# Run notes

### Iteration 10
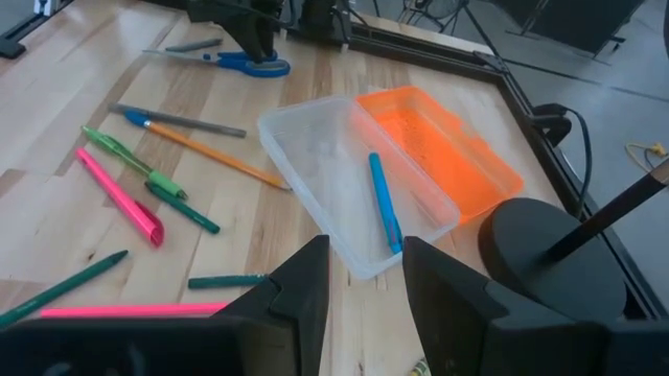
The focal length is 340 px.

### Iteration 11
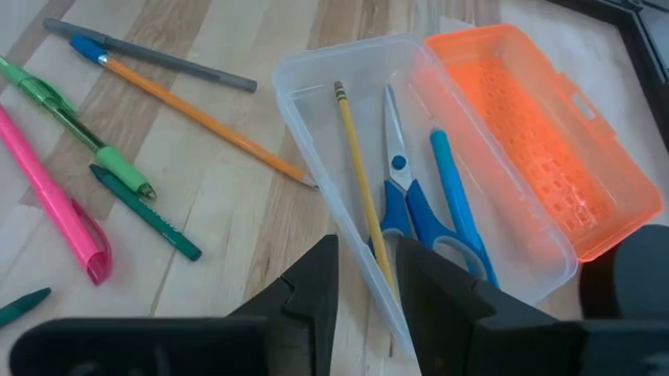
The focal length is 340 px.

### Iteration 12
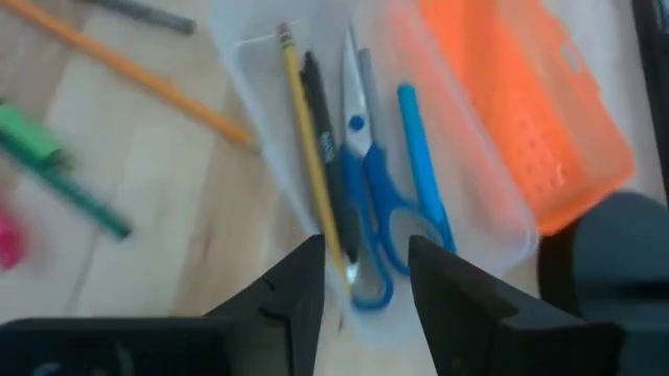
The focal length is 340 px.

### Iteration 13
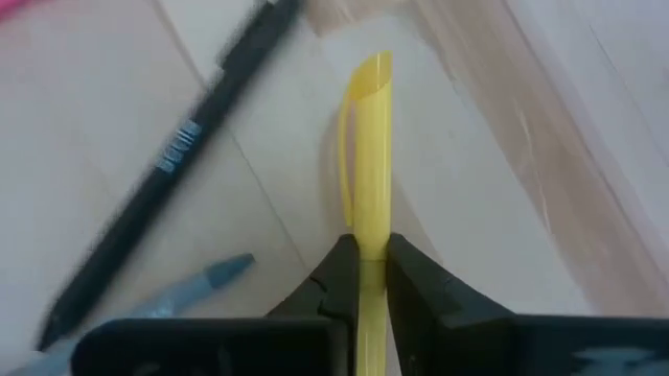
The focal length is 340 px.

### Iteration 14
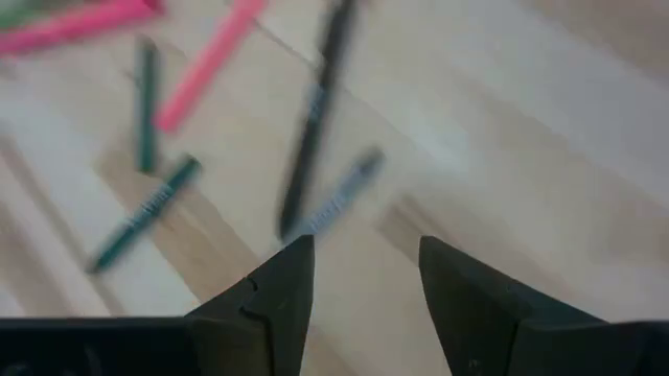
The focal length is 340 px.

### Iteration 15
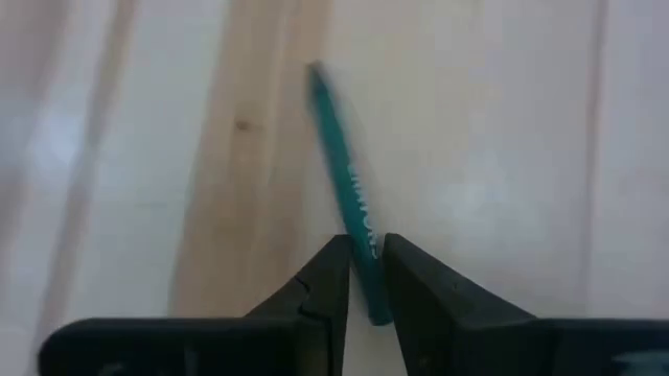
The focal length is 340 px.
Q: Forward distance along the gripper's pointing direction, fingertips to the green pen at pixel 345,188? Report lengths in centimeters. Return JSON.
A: {"estimate_cm": 0.9}
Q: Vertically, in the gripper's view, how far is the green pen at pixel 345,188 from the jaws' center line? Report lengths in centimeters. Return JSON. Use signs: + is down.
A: {"down_cm": -1.7}
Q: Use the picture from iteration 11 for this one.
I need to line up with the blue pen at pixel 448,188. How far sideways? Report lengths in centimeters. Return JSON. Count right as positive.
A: {"right_cm": 7.1}
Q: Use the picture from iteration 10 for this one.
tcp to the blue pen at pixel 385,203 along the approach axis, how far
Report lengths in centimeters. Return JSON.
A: {"estimate_cm": 23.8}
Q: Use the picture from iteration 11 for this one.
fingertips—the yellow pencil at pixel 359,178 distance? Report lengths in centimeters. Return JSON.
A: {"estimate_cm": 13.0}
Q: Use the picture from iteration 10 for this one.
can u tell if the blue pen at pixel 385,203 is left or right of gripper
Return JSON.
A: {"estimate": "right"}
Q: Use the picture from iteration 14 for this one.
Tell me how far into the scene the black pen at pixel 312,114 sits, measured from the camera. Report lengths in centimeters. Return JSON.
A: {"estimate_cm": 17.9}
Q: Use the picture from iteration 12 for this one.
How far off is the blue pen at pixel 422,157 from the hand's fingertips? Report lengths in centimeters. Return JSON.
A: {"estimate_cm": 13.0}
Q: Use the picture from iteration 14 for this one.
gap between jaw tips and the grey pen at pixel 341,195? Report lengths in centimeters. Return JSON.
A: {"estimate_cm": 6.1}
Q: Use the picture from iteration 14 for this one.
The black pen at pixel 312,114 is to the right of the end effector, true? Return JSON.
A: {"estimate": false}
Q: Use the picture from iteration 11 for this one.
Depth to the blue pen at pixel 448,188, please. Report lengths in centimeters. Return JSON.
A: {"estimate_cm": 24.8}
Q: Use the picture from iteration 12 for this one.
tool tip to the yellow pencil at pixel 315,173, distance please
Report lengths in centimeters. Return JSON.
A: {"estimate_cm": 10.3}
